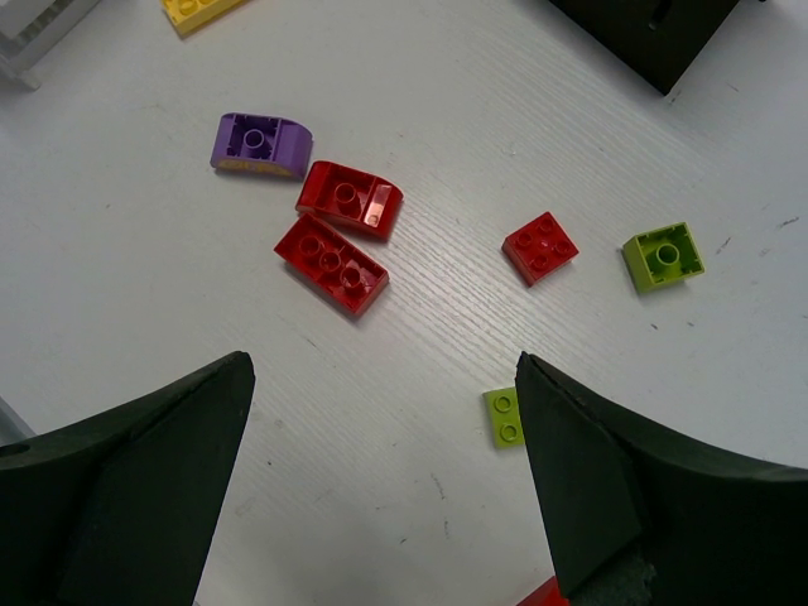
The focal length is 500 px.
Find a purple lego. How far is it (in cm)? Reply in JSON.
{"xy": [254, 144], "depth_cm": 32.4}
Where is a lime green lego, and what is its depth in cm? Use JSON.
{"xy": [660, 258], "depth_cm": 29.7}
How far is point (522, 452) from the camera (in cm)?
29.0
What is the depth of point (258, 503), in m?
0.29
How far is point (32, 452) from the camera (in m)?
0.07
